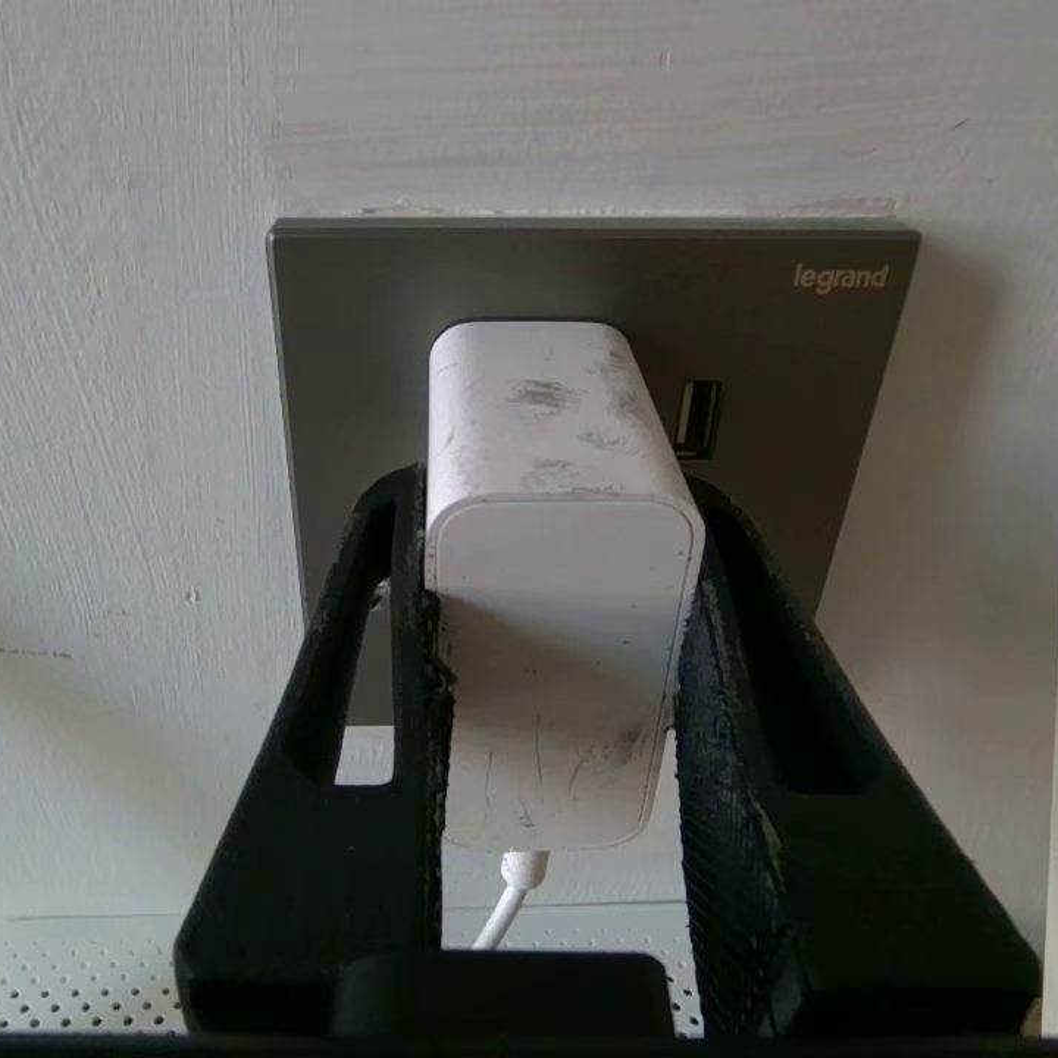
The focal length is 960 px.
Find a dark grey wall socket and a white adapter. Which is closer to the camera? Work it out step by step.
Dark grey wall socket: at (814, 368), depth ≈ 14.0 cm
White adapter: at (557, 587), depth ≈ 10.4 cm
Comparison: 10.4 < 14.0
Closer to the camera: white adapter
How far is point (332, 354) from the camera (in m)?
0.14
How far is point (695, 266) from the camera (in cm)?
13.1
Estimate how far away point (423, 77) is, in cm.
12.3
